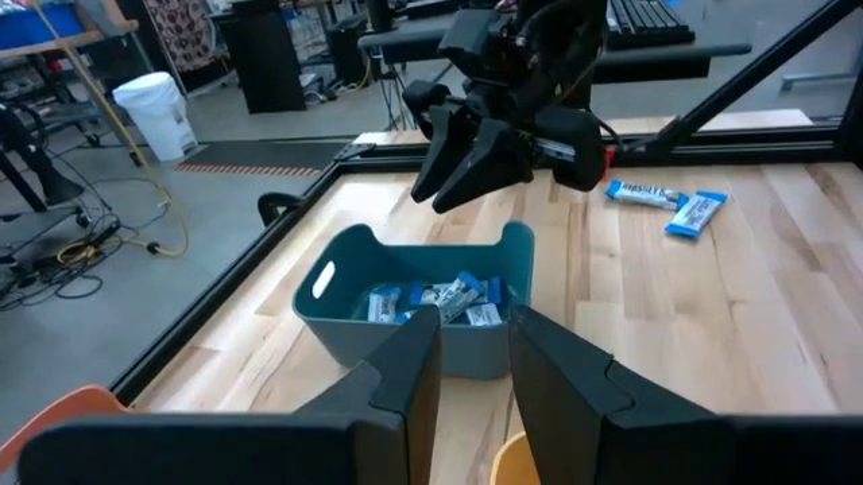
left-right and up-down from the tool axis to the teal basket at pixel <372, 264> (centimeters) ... left: 7.9, then down: 12.5
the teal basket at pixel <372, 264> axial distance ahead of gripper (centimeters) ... 34.3
